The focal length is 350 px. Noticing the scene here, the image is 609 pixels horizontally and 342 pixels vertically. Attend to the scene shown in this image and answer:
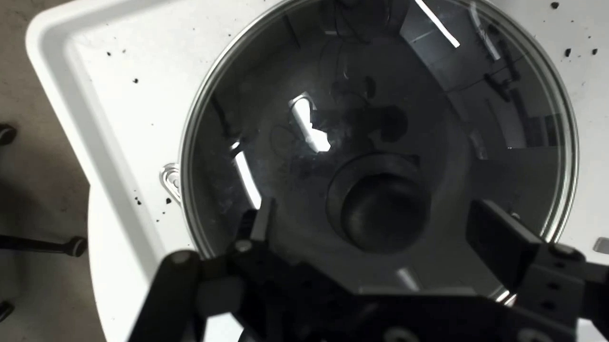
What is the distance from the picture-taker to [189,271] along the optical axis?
102 millimetres

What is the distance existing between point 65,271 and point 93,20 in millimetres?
1262

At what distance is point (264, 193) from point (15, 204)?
4.260ft

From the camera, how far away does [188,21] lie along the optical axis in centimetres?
30.5

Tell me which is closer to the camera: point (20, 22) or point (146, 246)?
point (146, 246)

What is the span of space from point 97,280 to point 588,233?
51.2cm

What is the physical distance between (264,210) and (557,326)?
99 mm

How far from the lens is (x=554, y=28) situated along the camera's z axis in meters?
0.290

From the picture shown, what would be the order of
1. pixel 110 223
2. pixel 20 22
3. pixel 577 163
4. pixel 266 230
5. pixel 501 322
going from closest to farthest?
pixel 501 322 → pixel 266 230 → pixel 577 163 → pixel 110 223 → pixel 20 22

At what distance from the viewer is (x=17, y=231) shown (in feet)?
4.005

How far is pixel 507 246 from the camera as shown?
0.130m

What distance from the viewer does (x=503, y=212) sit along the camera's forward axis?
14.3 centimetres

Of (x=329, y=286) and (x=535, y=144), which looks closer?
(x=329, y=286)

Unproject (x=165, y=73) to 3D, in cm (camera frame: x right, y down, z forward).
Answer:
(-12.8, -9.0, 31.9)

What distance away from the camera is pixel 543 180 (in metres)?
0.227

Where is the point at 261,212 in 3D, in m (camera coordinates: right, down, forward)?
(-0.018, 0.016, 0.142)

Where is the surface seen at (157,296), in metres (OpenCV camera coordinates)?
(-0.039, 0.033, 0.093)

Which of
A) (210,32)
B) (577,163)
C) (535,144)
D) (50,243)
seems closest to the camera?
(577,163)

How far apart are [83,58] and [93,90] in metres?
0.029

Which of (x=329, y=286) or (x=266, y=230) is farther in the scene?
(x=266, y=230)

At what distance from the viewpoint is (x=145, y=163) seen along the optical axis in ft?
1.135

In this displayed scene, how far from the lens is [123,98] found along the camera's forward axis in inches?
12.93

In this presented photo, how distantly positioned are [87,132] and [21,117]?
41.03 inches
